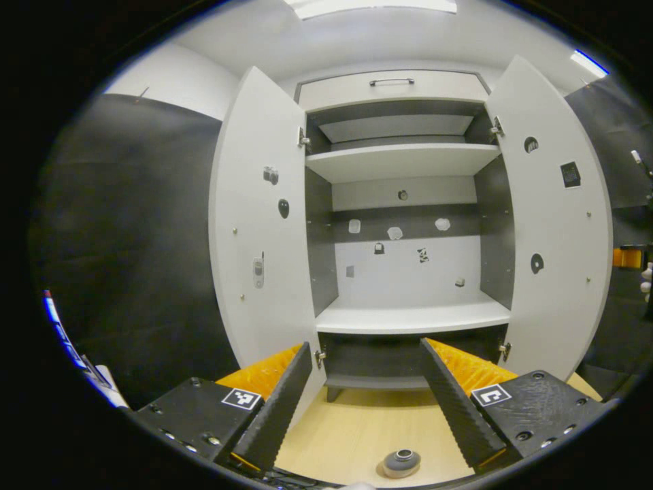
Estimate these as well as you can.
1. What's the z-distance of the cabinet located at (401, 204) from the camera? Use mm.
647mm
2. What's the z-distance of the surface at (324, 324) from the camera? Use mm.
467mm
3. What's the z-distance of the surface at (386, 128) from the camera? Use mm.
557mm
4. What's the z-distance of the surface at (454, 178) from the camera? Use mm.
587mm
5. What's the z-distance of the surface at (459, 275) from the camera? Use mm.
602mm
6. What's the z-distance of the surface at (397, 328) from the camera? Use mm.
403mm
